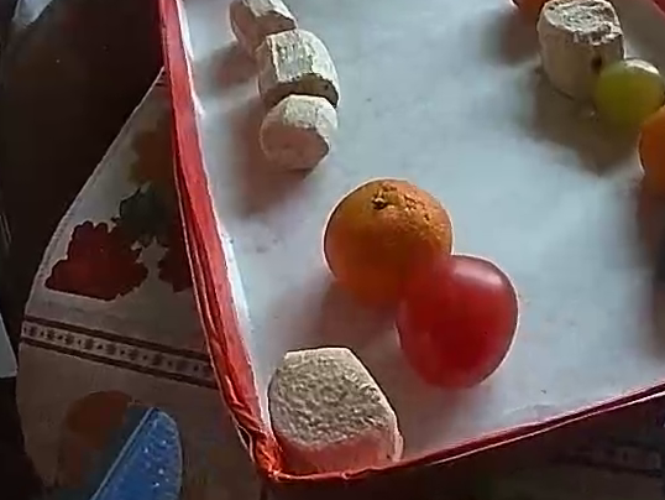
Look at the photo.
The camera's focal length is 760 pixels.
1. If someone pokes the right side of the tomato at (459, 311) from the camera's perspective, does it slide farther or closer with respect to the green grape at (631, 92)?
Farther.
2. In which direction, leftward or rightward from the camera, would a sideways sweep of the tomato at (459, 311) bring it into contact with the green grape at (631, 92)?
Rightward.
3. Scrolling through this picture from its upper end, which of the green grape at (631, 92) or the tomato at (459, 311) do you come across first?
The green grape.
